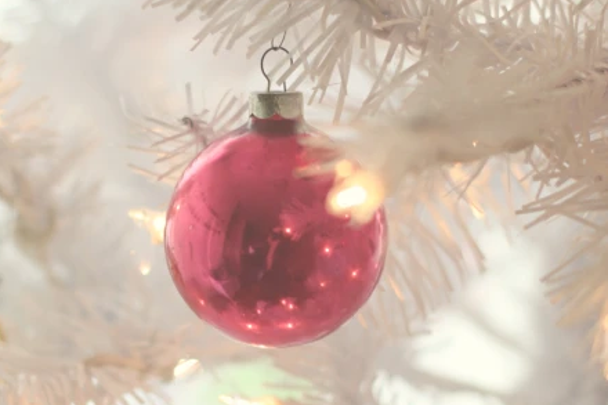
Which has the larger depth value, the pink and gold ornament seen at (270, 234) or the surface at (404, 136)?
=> pink and gold ornament seen at (270, 234)
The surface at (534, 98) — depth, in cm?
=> 39.8
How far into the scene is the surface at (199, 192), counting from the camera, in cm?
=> 44.9
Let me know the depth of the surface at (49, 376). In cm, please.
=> 54.2
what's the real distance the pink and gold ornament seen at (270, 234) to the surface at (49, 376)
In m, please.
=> 0.133
